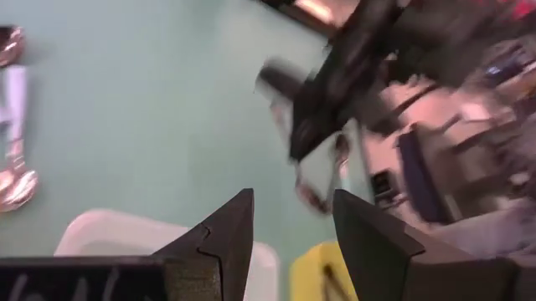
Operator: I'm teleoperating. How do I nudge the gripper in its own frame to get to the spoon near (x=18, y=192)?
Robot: 24.0 centimeters to the left / 6.2 centimeters down / 12.0 centimeters forward
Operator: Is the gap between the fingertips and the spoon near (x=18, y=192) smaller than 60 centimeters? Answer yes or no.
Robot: yes
